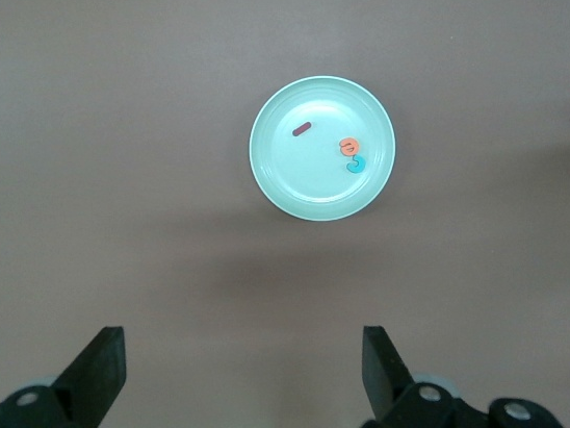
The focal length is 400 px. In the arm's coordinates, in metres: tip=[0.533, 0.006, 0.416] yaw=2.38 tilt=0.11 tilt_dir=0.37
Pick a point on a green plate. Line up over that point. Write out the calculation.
Green plate: at (303, 172)
Going straight down, the gripper lands at: (277, 172)
Offset right in the picture: about 0.037 m
Offset up in the picture: about -0.001 m
Picture right, in the arm's axes = (cos(yaw), sin(yaw)) = (cos(2.38), sin(2.38)) = (-0.724, 0.690)
Picture up, in the arm's axes = (-sin(yaw), cos(yaw)) = (-0.690, -0.724)
Move = offset right * picture right + offset up * picture up = 0.037 * (-0.724, 0.690) + (-0.001) * (-0.690, -0.724) = (-0.026, 0.026) m
Goal = tip + move = (0.533, 0.006) + (-0.026, 0.026) = (0.507, 0.032) m
Length of the move = sqrt((-0.026)^2 + 0.026^2) = 0.037 m
Lined up to begin with (within 0.02 m)? 0.037 >= 0.02, so no
